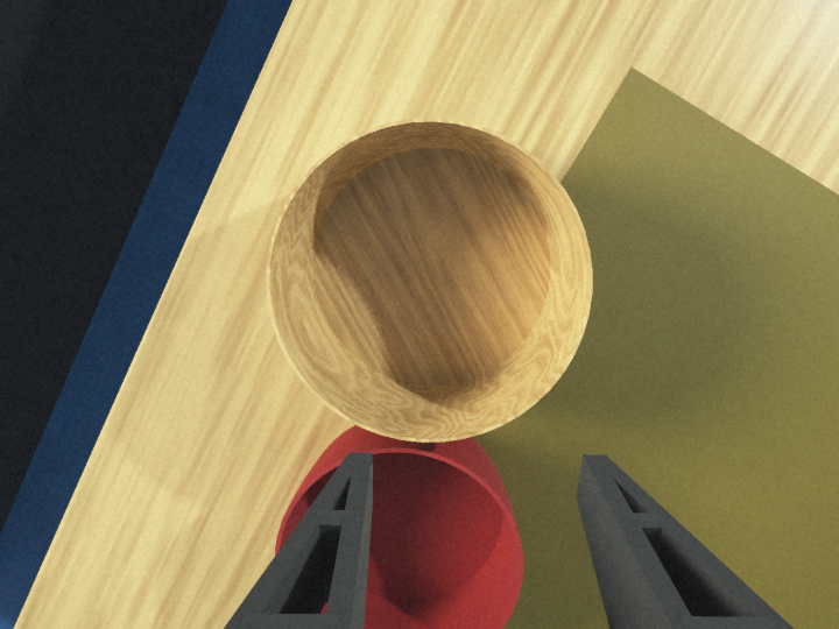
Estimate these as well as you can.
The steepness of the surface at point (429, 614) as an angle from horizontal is 86 deg.
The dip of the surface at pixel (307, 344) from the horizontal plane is 88 deg.
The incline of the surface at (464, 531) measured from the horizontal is 0 deg.
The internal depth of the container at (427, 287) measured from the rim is 69 mm.
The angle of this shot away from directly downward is 10 deg.
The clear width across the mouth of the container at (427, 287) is 127 mm.
